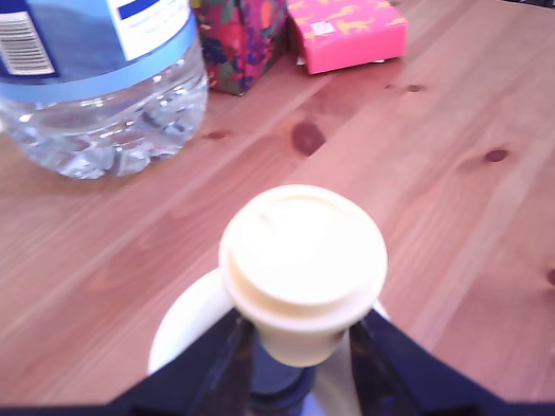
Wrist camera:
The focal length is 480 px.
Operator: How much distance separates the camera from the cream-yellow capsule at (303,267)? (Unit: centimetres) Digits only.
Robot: 10.3
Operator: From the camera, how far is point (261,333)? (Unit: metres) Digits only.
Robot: 0.115
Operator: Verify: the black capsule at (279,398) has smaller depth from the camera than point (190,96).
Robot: Yes.
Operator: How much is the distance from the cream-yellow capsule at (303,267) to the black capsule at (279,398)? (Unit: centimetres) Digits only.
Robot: 10.0
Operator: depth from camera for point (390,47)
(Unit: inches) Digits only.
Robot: 16.7
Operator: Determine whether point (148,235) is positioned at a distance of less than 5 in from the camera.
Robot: No.
